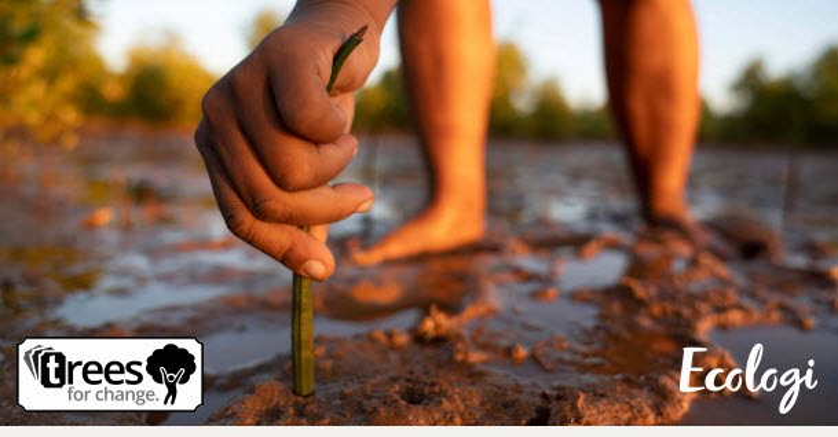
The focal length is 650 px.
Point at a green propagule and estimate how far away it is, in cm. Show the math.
Position in the image: (304, 283)
Edge pixels: (296, 393), (354, 33)
Apparent size = sqrt((354 - 296)^2 + (393 - 33)^2) = 365 px
Real size ≈ 21.0 cm
Distance = focal length * real size / apparent size = 650 * 21.0 / 365 = 37.4 cm
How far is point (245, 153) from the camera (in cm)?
34.6
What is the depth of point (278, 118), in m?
0.339
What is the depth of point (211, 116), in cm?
35.1
